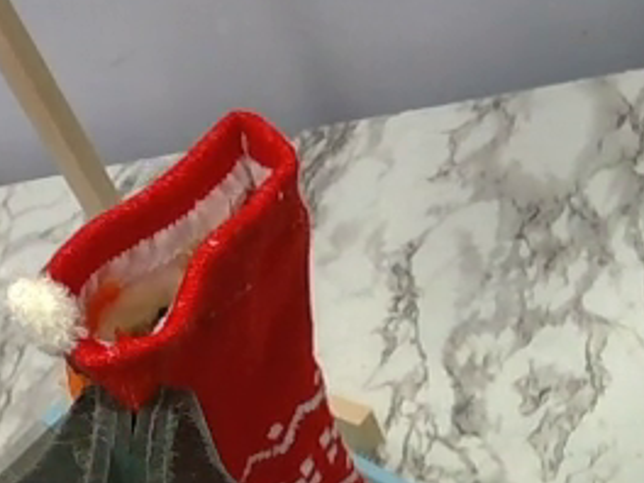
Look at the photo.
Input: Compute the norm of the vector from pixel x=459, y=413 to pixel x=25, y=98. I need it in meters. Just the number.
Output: 0.274
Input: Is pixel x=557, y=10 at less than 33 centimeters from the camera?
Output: Nope.
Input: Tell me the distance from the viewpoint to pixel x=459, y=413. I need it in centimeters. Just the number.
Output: 50.5
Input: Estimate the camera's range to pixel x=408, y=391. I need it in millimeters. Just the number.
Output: 527
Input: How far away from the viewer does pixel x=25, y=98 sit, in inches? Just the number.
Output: 18.5
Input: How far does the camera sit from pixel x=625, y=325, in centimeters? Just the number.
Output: 51.7
